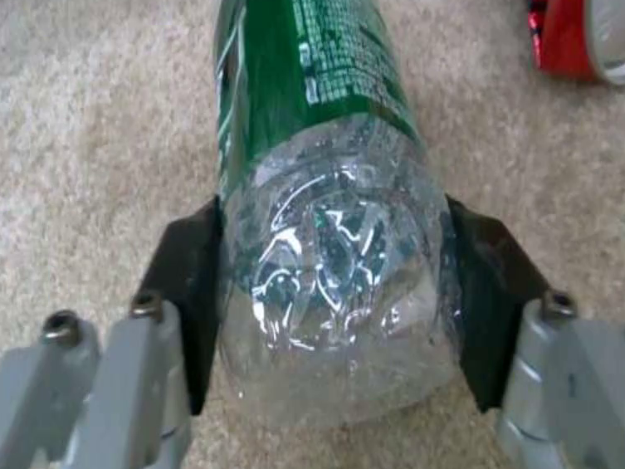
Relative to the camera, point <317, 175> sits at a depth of 9.3 cm.
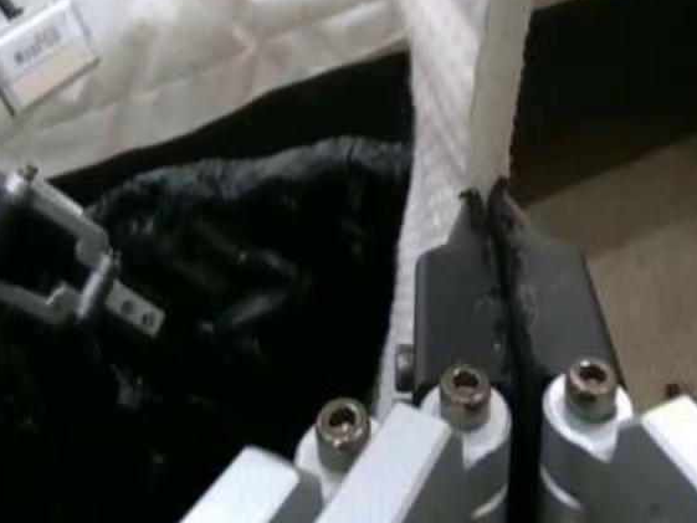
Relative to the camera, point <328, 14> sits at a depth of 63.1 cm.
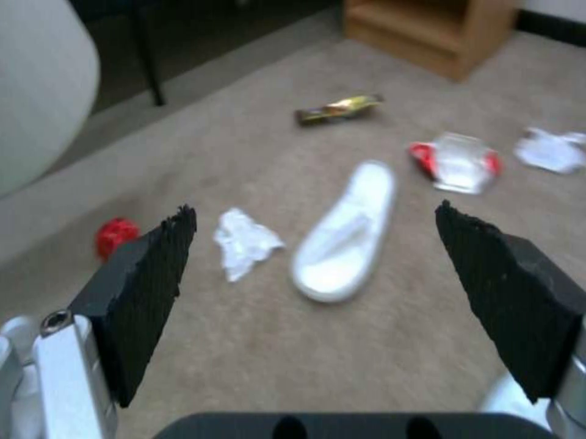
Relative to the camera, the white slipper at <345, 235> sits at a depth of 45.8 cm.
